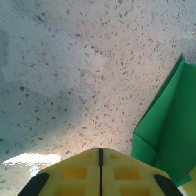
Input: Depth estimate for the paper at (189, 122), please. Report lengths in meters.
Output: 0.162 m or so.
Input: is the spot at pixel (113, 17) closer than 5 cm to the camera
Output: no
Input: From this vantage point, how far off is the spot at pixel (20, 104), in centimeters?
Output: Somewhere near 8.7 cm.
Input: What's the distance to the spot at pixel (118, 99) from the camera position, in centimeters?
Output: I'd say 13.0 cm.
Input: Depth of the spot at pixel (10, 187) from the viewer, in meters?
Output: The camera is 0.095 m from the spot at pixel (10, 187).
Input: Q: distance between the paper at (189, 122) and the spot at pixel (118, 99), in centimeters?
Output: I'd say 8.7 cm.
